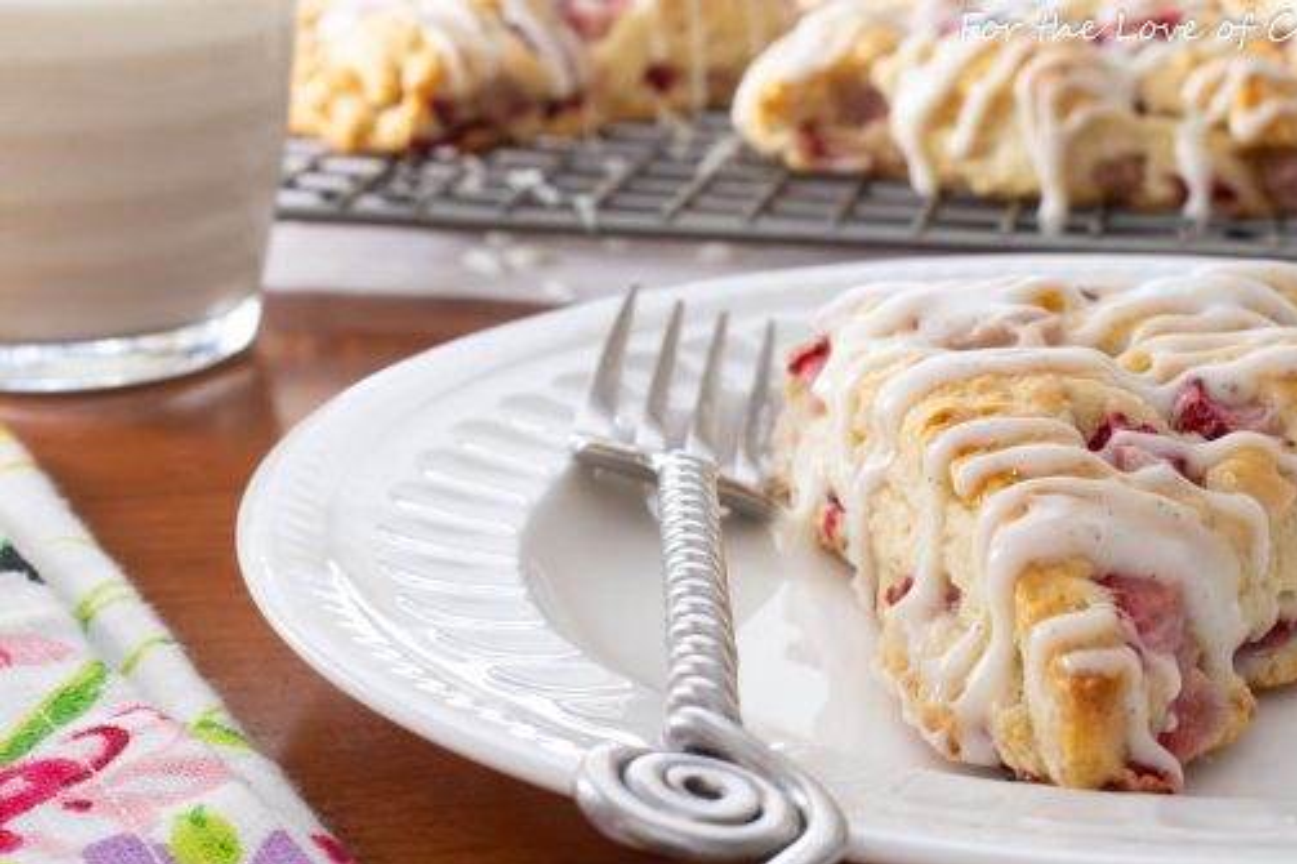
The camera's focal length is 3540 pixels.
Prompt: Please determine how far apart pixel (385,844) and the fork tine at (759,411) are. In cm, please. Format: JSON
Response: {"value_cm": 14.7}

Prompt: Work out how far the metal fork is from the camera's viewpoint. In cm, please. Format: JSON
Response: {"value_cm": 44.5}

Prompt: From where this photo was taken, how far away is the fork tine at (759,411)? In cm, please. Format: JSON
Response: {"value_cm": 59.7}

Prompt: Please tell me the depth of pixel (143,78) as seen from the camera. In cm, please. Format: JSON
Response: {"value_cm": 65.3}

Prompt: Give me the depth of pixel (596,545). In cm, please. Format: JSON
Response: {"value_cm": 55.1}

Prompt: Can you tell how far pixel (493,571) is from the camera? In cm, please. Format: JSON
Response: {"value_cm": 52.7}

Prompt: i need the depth for pixel (385,844)
In cm, please. Format: JSON
Response: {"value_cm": 47.3}

